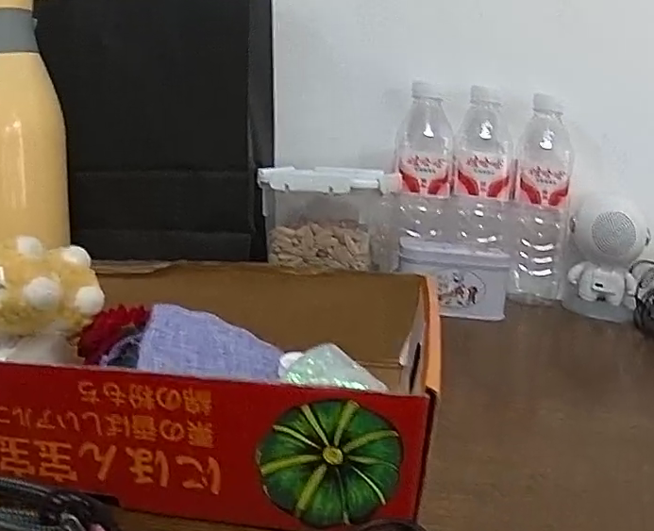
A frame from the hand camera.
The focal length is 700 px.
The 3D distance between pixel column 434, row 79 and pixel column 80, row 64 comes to 374mm.
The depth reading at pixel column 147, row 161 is 698mm.
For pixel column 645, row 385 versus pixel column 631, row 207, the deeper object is pixel column 631, row 207.
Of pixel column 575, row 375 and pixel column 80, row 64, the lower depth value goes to pixel column 575, row 375.
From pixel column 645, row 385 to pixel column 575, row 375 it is 59mm.
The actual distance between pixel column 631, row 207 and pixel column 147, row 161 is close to 500mm.
